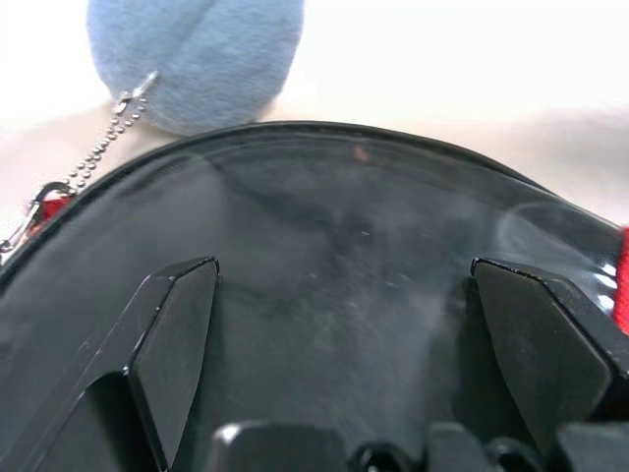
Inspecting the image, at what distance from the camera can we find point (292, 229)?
11.9cm

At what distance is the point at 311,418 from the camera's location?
0.292ft

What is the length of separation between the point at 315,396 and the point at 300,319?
19mm

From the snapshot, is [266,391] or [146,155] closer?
[266,391]

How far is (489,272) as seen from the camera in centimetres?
9.5

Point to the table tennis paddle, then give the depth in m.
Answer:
(344,266), 0.110 m

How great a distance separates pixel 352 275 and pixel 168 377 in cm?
5.5

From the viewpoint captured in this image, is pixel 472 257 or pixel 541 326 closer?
pixel 541 326

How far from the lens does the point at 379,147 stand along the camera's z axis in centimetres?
14.5

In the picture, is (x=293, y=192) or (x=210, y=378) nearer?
(x=210, y=378)

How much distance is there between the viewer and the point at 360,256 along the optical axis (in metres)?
0.11

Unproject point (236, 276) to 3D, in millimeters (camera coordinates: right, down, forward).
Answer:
(-21, 11, 106)

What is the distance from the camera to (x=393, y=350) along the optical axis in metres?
0.10

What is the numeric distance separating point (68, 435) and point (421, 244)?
0.10m

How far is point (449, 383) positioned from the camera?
3.61 inches

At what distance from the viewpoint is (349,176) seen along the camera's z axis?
5.35 inches

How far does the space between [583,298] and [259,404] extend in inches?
2.77

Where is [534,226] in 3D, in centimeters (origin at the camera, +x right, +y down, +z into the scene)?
(6.7, -0.3, 11.7)
